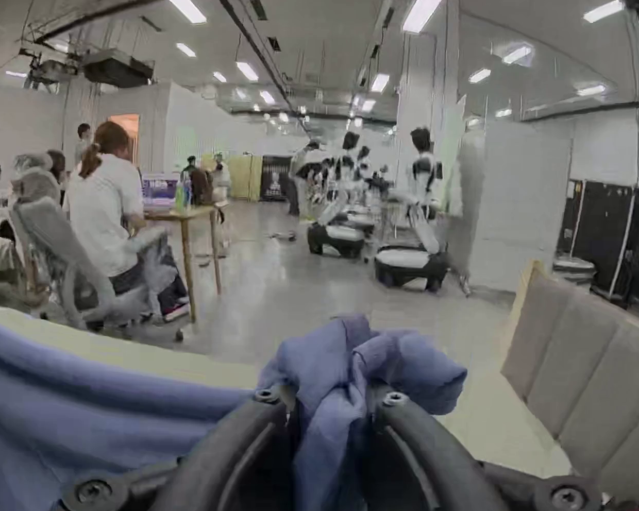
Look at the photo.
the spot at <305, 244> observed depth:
407.1 cm.
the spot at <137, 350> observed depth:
75.4 cm.
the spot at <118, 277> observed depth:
109.0 cm.
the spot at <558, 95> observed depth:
485.1 cm.
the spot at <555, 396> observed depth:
50.4 cm.
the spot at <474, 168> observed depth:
268.2 cm.
